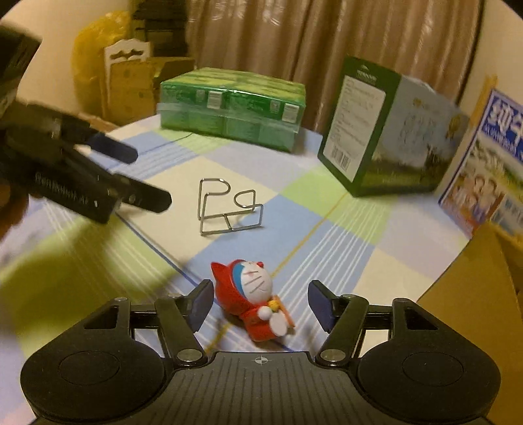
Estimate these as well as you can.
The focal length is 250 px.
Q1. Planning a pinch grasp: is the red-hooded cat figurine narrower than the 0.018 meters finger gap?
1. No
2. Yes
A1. 1. No

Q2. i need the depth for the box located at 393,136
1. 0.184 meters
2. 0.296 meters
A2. 2. 0.296 meters

